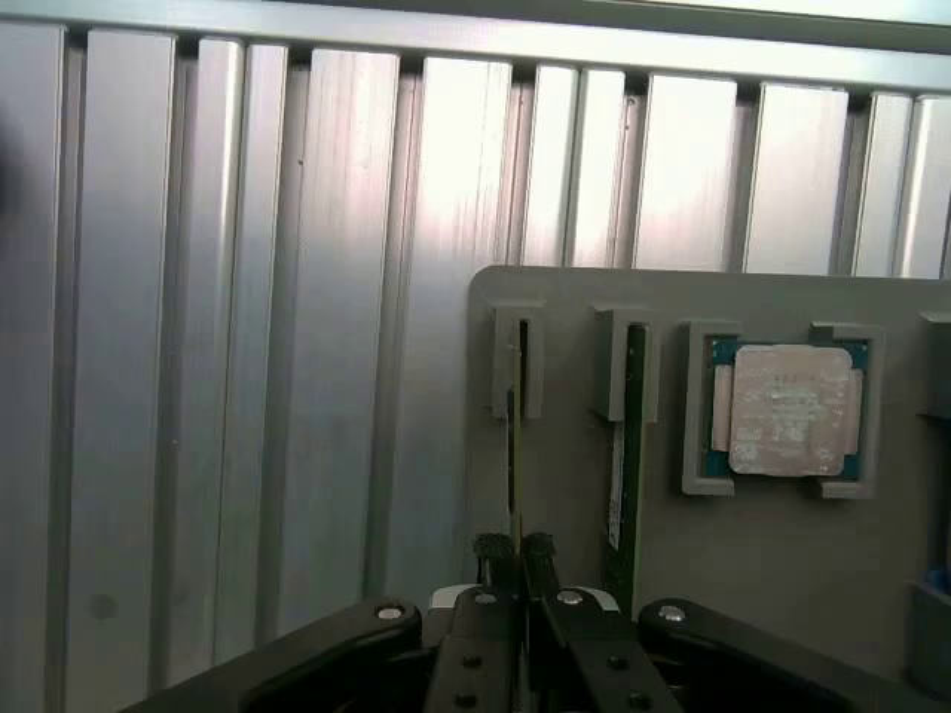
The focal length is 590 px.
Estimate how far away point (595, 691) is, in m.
0.07
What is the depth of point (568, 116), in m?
0.21
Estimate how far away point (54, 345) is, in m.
0.21
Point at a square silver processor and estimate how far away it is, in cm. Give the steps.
Pixel: (794, 389)
Endpoints: (791, 475), (798, 344)
Size in the image = √((798 - 791)² + (475 - 344)²) = 131 px
Real size ≈ 4.3 cm
Depth = focal length · real size / size in the image = 590 · 4.3 / 131 = 19.4 cm
